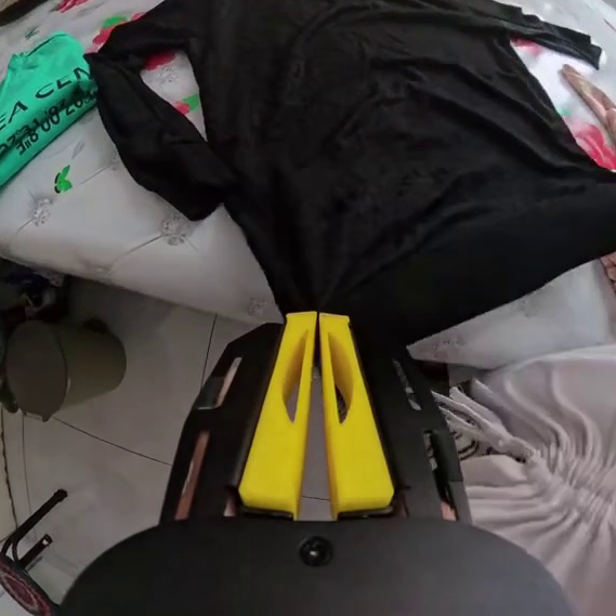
Q1. How much distance separates the camera from the spot at 92,483 in mm? Digits only.
A1. 1060

Q2. Which has the larger depth value, the spot at 103,240 or the spot at 89,406?
A2. spot at 89,406

Q3. The spot at 138,358 nearer to the lens than the spot at 90,123?
A3. Nope

Q4. Depth reading at the spot at 109,102 in mm? Digits only.
A4. 283

Q5. Need depth of the spot at 454,155 from the camera. [mm] Digits only.
A5. 330

Q6. How far is it from the spot at 89,406 over to the spot at 90,123 in mm? Digits only.
A6. 1231

